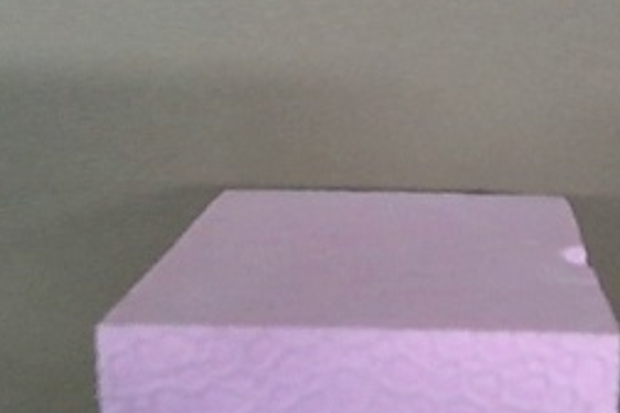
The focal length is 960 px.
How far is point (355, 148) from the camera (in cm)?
18.6
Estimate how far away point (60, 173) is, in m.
0.189
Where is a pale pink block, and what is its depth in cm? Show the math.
Position in the image: (335, 362)
Opposite edges: (99, 363), (618, 363)
Apparent span = 618 − 99 = 519 px
Actual span ≈ 5.9 cm
Depth = focal length × actual span / apparent span = 960 × 5.9 / 519 = 10.9 cm
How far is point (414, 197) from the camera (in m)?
0.168
